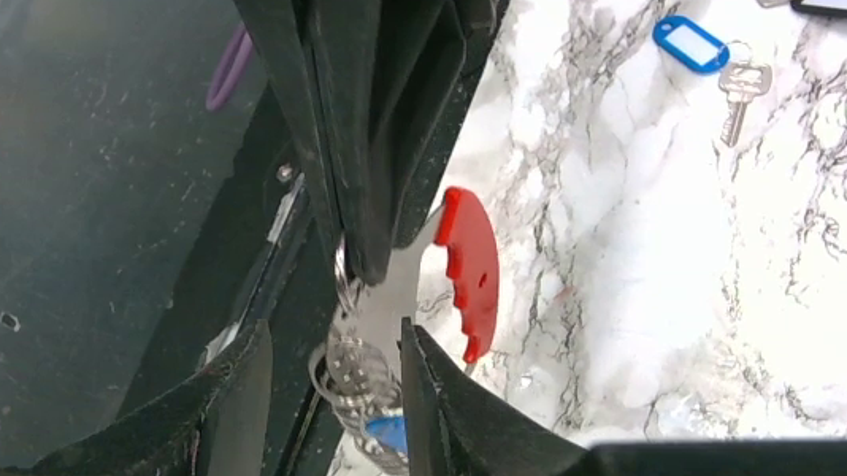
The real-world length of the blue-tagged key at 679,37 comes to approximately 5cm.
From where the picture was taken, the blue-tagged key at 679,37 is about 36cm away.
